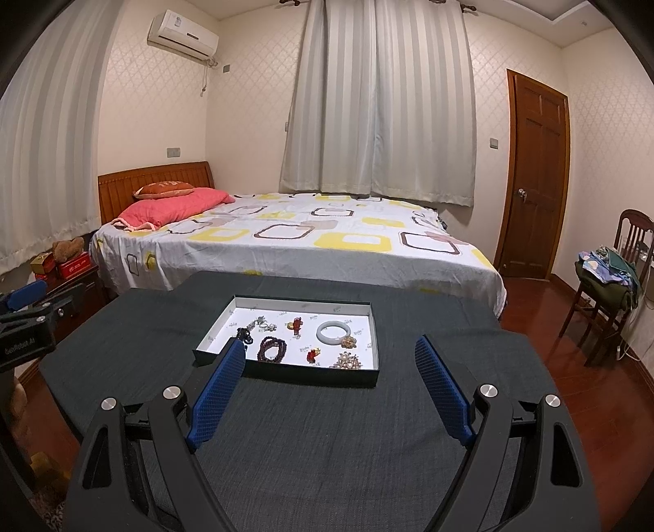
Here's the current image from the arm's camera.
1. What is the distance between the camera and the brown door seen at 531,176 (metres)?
1.612m
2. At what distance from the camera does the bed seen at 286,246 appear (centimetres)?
80.8cm
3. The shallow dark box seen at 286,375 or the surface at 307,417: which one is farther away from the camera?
The shallow dark box seen at 286,375
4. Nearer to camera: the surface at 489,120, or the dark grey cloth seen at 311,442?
The dark grey cloth seen at 311,442
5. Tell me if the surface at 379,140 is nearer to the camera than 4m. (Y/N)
Y
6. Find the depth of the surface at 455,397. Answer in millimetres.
70mm
